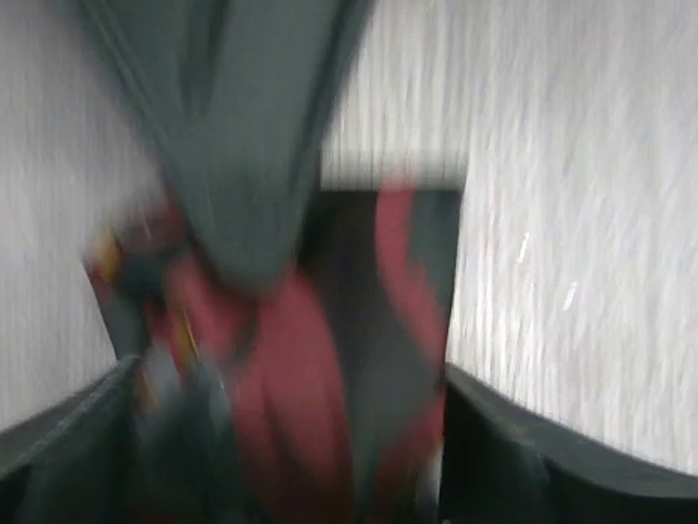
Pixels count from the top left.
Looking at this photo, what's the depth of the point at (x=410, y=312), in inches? 4.2 inches.
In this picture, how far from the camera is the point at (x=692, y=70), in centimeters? 17.9 centimeters.
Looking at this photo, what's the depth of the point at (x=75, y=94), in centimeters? 15.7 centimeters.
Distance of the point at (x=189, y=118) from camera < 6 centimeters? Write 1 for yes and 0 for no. 0
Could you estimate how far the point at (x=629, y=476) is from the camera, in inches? 3.0 inches.
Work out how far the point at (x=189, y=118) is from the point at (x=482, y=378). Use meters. 0.106 meters.
